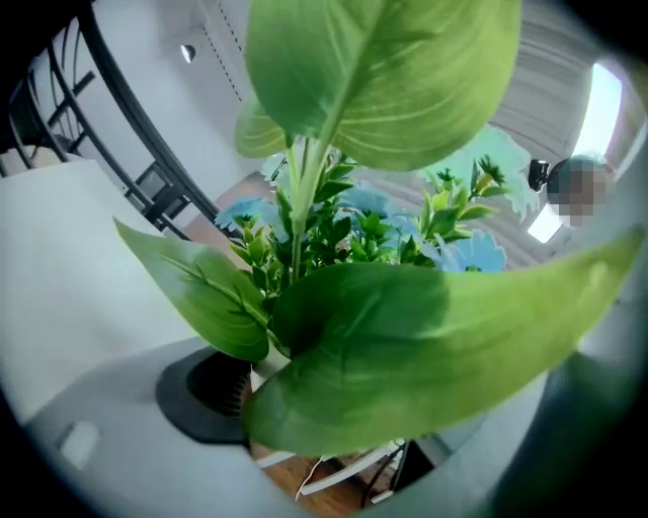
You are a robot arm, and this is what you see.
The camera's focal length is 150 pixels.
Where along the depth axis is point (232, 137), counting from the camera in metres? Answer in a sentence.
The distance between the lens and point (232, 137) is 3.87 m.
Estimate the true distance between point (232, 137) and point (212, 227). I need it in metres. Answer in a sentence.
Going straight from point (232, 137) to point (212, 227) covers 3.17 m.
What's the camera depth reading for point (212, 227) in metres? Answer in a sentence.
Along the camera's viewing axis, point (212, 227) is 3.70 m out.
